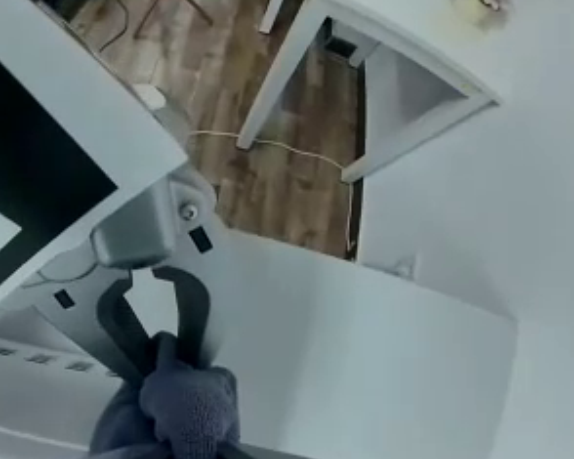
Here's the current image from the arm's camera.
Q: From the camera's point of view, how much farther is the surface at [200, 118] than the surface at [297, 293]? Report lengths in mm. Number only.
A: 837
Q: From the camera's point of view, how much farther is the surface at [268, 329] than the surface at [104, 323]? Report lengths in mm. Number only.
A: 287
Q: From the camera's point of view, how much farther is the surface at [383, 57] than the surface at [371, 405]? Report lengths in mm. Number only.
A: 1041
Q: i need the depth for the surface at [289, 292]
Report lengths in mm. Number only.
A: 429
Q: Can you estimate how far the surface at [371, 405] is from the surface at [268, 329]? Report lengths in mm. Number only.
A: 228
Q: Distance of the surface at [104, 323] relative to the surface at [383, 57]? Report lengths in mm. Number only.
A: 1742
